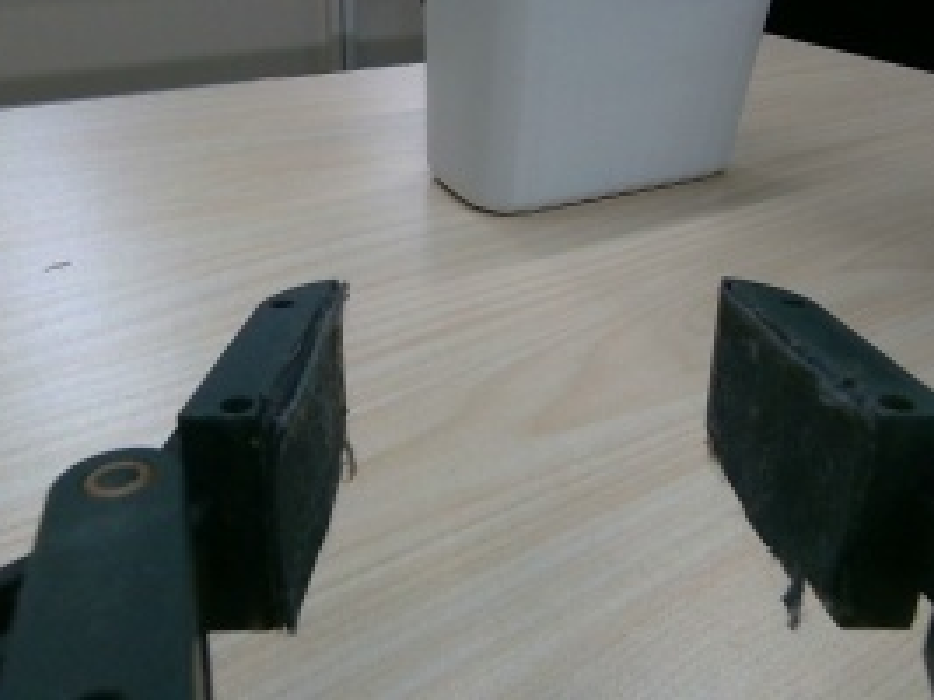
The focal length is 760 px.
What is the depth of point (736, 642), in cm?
14.9
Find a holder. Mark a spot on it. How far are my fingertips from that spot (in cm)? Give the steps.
Where the fingertips would meet: at (533, 330), depth ≈ 11.4 cm
Holder: at (592, 54), depth ≈ 29.0 cm
Ahead = object depth − fingertip depth = 29.0 − 11.4 = 17.6 cm
Right of the fingertips ≈ 3.8 cm
Down from the fingertips ≈ -9.4 cm
Straight-line distance = √(ahead² + right² + down²) = √(17.6² + 3.8² + (-9.4)²) = 20.3 cm
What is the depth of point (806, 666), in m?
0.144
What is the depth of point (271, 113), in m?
0.418
